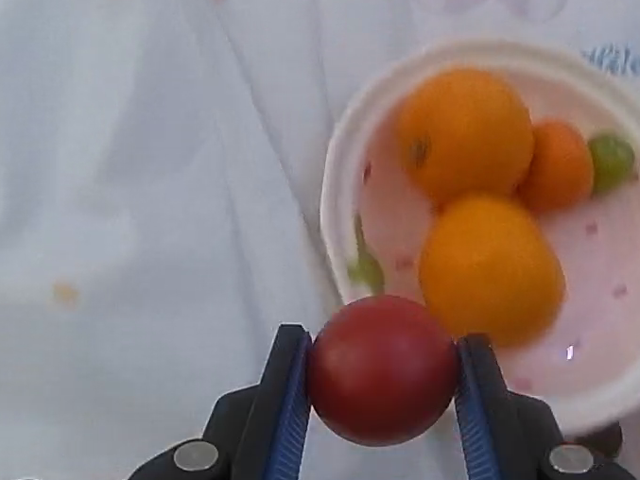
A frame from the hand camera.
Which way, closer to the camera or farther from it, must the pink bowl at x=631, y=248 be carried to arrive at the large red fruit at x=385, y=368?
Closer.
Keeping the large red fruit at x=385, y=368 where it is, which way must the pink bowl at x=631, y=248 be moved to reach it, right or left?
Left.
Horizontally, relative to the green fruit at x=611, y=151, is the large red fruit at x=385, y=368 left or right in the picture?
Left.
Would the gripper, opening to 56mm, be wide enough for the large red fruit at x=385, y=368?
Yes.
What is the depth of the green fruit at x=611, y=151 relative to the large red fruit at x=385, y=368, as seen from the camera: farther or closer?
Farther.
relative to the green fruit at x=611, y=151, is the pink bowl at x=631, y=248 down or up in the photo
Down.
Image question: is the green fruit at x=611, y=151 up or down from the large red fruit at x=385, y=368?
Up.
